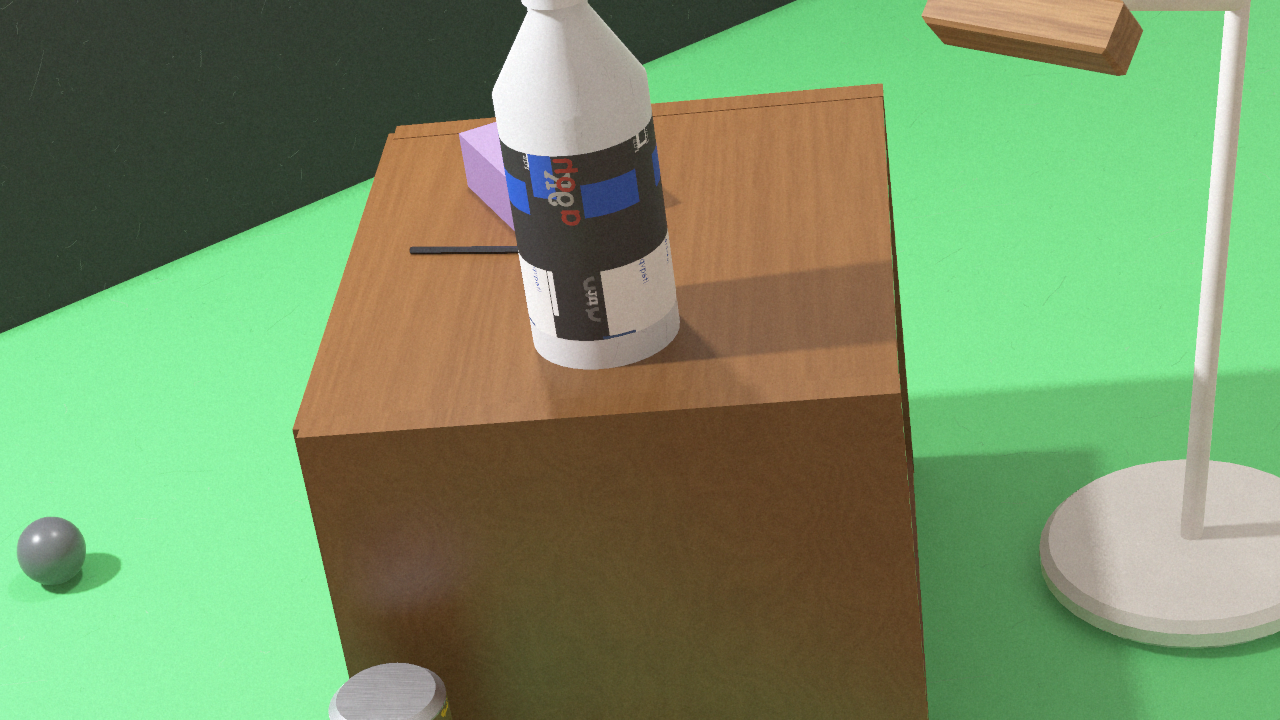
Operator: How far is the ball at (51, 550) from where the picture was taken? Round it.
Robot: 1.5m
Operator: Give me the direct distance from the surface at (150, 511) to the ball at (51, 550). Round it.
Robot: 0.1m
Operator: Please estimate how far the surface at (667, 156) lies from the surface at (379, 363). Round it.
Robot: 0.2m
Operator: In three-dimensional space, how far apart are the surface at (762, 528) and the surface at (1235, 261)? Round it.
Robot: 0.6m
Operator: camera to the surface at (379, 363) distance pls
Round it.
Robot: 1.2m
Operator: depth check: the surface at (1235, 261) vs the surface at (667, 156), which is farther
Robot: the surface at (1235, 261)
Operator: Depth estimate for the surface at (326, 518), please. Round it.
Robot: 1.1m
